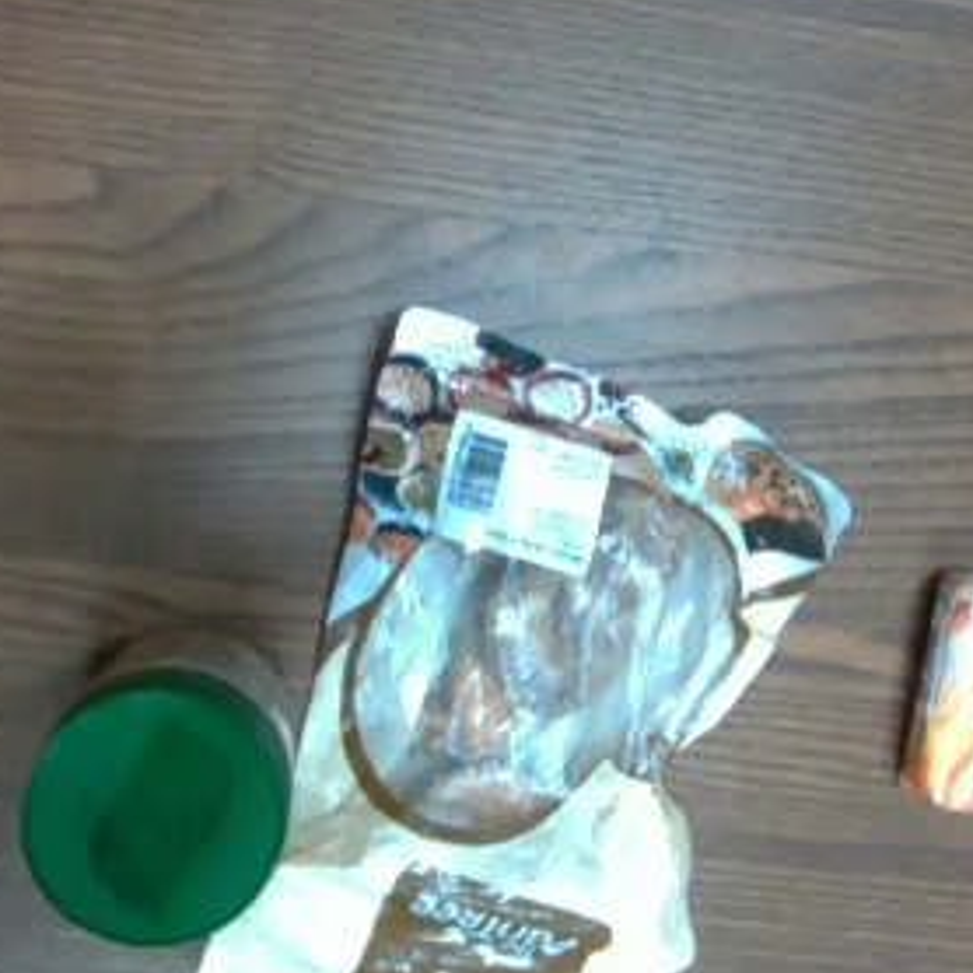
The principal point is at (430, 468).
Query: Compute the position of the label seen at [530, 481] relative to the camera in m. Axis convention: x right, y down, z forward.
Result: (0.030, 0.004, 0.339)
